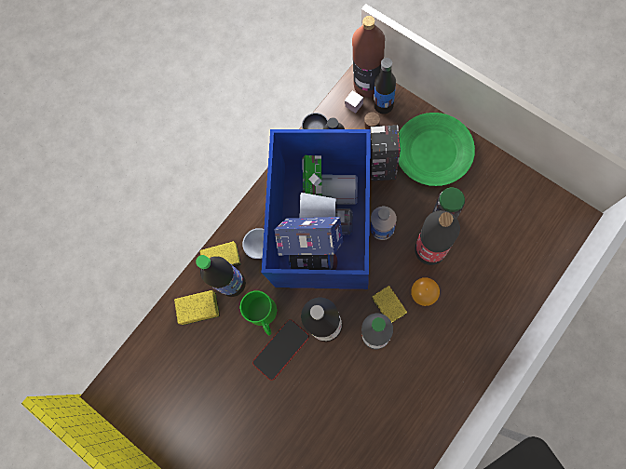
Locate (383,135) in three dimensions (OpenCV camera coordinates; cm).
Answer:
(18.2, -25.6, 141.7)

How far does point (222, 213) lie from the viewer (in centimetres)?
243.0

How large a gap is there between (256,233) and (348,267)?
0.282 metres

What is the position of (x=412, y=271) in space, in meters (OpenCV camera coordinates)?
(0.278, 0.103, 1.535)

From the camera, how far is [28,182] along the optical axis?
2551 millimetres

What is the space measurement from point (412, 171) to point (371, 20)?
1.423ft

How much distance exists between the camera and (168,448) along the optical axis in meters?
1.474

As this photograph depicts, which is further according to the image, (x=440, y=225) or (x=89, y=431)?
(x=89, y=431)

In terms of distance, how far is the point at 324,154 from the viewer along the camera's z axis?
1562 mm

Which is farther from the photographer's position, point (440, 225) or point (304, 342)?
point (304, 342)

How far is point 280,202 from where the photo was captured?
1574 mm

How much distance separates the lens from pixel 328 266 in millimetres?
1430

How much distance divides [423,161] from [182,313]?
81.0 centimetres

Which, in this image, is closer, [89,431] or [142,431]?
[89,431]

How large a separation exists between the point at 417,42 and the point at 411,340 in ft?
2.679

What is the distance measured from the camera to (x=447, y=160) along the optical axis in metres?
1.605

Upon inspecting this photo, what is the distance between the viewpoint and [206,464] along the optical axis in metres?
1.454

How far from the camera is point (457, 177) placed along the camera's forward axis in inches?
61.79

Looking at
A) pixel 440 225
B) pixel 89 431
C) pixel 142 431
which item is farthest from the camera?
pixel 142 431

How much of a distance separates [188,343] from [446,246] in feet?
2.467

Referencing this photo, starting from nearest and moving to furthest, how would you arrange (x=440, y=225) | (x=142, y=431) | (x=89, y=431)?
(x=440, y=225)
(x=89, y=431)
(x=142, y=431)

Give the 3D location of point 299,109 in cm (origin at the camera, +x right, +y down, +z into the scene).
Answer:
(-6.0, -57.2, 252.7)

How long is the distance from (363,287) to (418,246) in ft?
0.613
